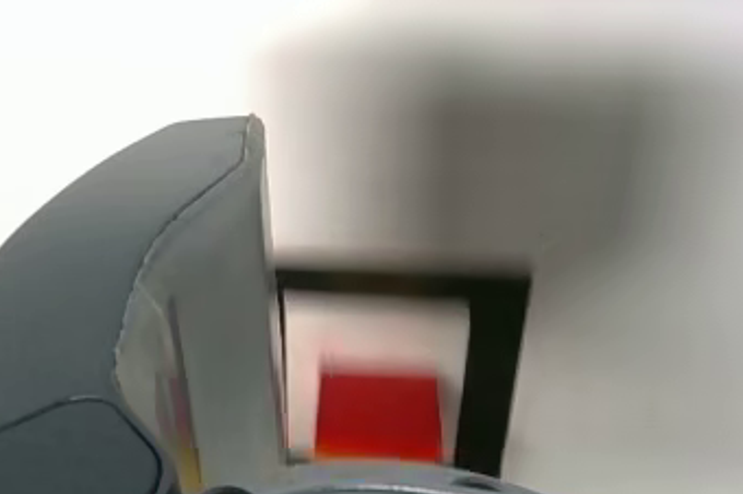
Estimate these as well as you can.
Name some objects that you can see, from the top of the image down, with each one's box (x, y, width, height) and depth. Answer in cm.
- black square frame: [275, 260, 256, 217]; 27.7 cm
- red block: [315, 365, 129, 96]; 27.9 cm

